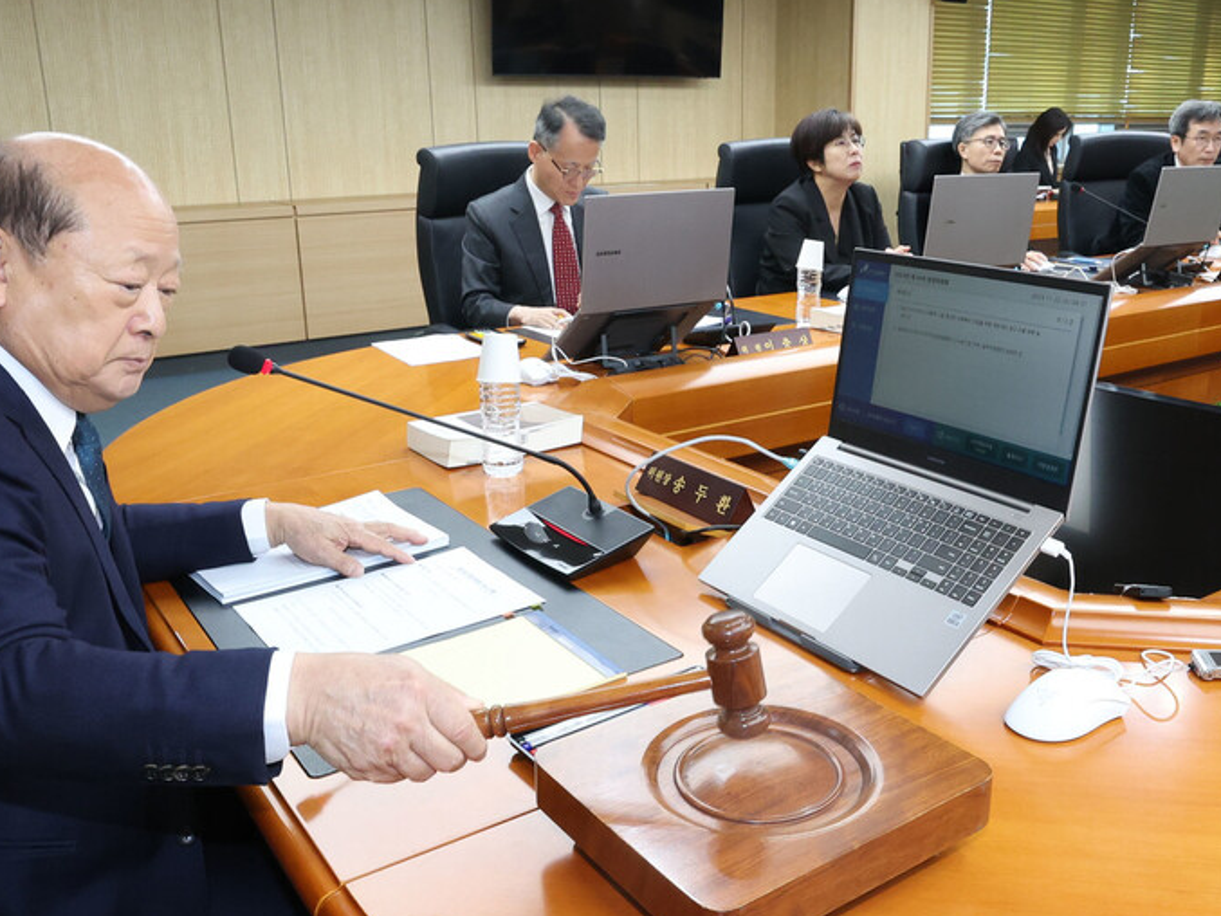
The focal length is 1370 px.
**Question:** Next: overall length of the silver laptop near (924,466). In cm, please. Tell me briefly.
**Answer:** From one end to the other, the silver laptop near (924,466) is roughly 36.2 cm.

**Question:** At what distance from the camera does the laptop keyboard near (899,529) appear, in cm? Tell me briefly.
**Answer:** The z-distance from the camera to the laptop keyboard near (899,529) is 115.0 cm.

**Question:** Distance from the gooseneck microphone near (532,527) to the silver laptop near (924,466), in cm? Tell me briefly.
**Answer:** Between the silver laptop near (924,466) and the gooseneck microphone near (532,527), the distance is 38.0 cm.

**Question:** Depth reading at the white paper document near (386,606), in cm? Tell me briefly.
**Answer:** The distance between the lens and the white paper document near (386,606) is 118.1 cm.

